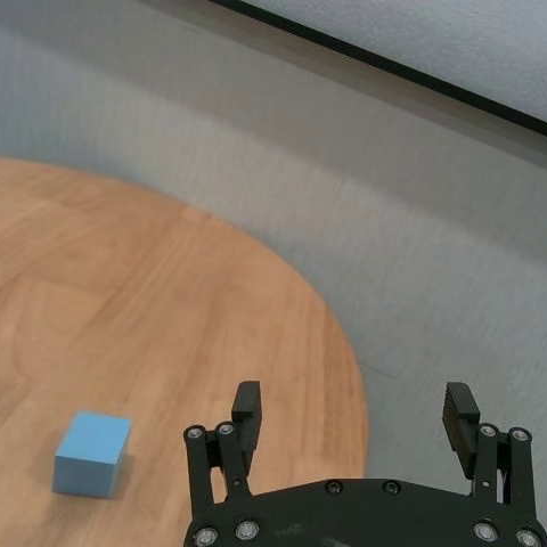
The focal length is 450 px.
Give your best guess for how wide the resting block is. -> 32mm
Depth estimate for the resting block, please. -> 231mm
